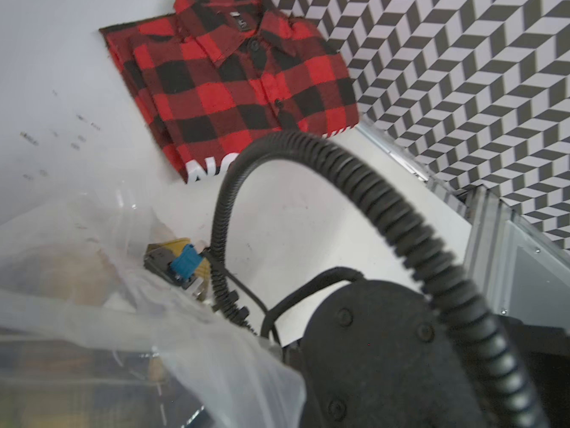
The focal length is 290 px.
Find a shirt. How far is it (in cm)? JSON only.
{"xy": [231, 71], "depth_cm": 36.4}
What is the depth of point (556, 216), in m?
0.47
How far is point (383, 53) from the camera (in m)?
0.43
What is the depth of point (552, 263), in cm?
48.3
